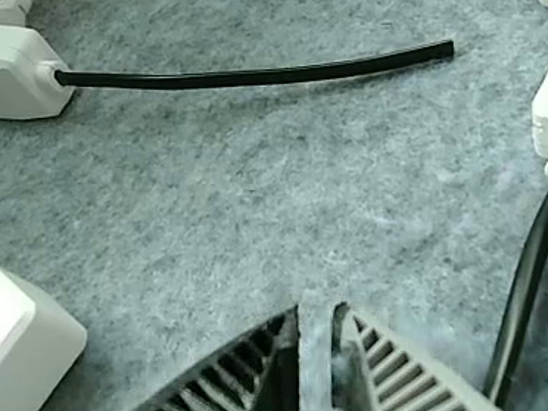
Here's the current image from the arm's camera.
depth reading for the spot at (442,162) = 6.4 inches
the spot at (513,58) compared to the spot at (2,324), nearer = the spot at (2,324)
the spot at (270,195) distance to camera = 7.0 inches
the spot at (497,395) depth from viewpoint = 4.6 inches
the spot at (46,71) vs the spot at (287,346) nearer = the spot at (287,346)
